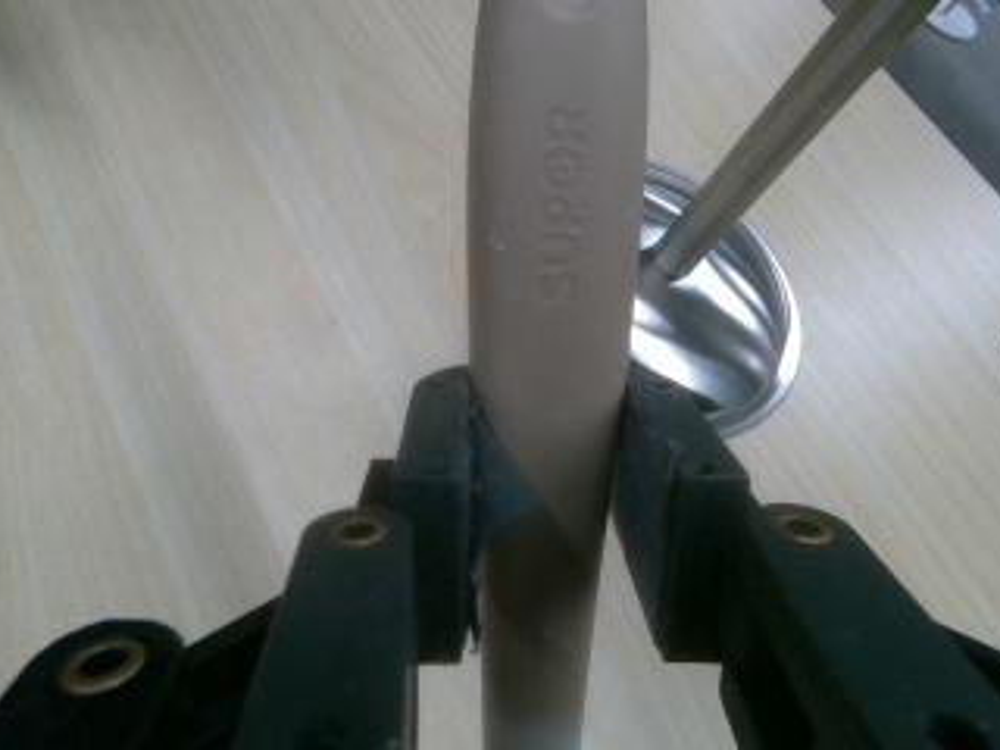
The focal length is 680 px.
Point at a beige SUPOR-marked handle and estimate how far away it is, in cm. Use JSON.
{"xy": [557, 154], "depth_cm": 7.6}
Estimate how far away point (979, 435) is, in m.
0.313
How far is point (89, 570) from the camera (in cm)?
19.7
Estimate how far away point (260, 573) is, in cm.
20.9
